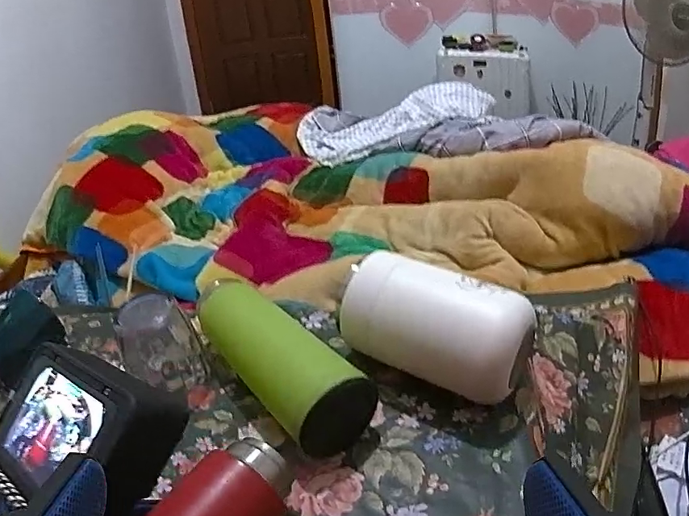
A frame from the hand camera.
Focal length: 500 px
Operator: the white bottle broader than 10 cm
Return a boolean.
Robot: False
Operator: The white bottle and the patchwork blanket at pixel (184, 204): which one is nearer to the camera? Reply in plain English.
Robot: Between the patchwork blanket at pixel (184, 204) and the white bottle, the nearer to the camera turns out to be the white bottle.
